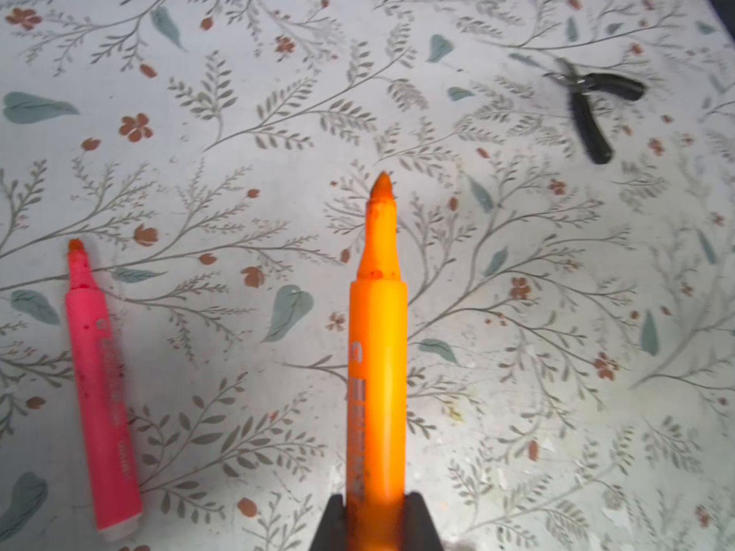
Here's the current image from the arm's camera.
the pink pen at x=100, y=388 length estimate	0.123 metres.
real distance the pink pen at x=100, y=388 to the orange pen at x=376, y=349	0.134 metres.
